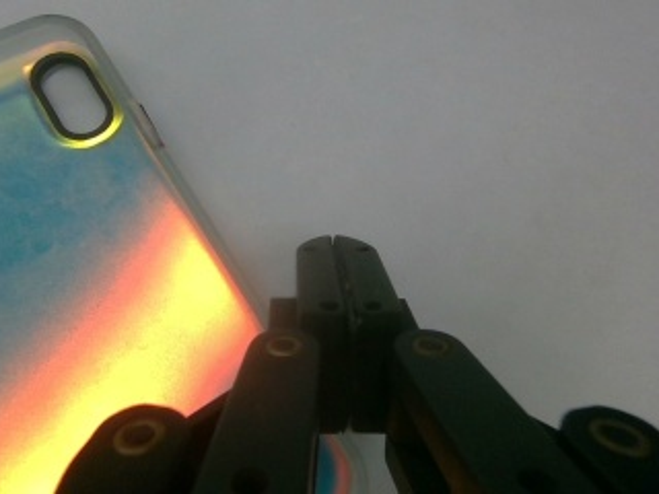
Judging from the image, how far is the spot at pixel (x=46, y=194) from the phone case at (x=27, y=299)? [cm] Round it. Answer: Roughly 2 cm in a straight line.
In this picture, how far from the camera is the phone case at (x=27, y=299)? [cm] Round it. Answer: 8 cm from the camera.
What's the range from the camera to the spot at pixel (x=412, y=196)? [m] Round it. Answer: 0.13 m from the camera.
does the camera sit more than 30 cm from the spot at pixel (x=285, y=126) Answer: no
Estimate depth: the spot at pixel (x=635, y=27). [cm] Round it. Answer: Depth: 18 cm.
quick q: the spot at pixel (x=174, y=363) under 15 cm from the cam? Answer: yes
